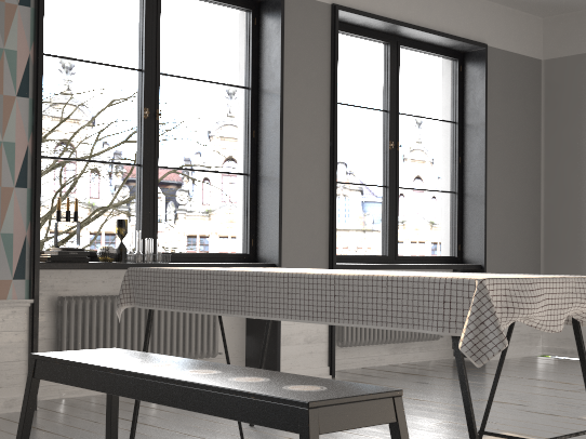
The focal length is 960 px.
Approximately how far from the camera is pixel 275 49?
642 centimetres

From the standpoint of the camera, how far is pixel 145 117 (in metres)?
5.89

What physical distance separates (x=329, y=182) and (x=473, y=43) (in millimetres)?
2034

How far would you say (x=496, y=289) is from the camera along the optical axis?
2903mm

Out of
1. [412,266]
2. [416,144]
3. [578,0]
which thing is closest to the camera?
[412,266]

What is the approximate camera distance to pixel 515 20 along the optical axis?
8.35m

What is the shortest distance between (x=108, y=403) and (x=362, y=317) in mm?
1298

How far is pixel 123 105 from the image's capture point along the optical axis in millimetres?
42169

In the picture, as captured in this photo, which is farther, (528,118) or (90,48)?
(90,48)

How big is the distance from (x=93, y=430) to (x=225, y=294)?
129 centimetres

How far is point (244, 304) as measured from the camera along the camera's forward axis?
3616 mm

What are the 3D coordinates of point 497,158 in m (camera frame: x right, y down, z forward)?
(1.73, -0.51, 8.13)

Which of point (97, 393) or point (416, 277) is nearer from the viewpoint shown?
point (416, 277)

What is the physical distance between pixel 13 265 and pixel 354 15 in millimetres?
3196

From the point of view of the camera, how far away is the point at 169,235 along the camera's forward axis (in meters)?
43.7

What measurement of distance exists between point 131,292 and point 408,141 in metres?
52.1

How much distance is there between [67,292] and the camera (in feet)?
18.4

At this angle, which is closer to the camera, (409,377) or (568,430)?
(568,430)

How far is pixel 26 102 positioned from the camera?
5.13 metres

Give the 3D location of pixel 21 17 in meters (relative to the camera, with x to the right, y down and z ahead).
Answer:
(-1.46, -1.08, 5.12)

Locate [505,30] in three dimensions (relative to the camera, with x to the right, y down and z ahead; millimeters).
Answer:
(1812, -1610, 8245)

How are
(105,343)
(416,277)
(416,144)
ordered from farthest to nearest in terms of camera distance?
(416,144) → (105,343) → (416,277)

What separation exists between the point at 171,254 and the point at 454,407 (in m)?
1.96
